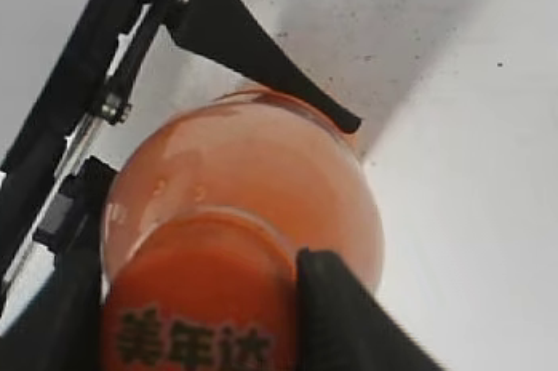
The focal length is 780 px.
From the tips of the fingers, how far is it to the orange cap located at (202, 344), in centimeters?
around 1.2 cm
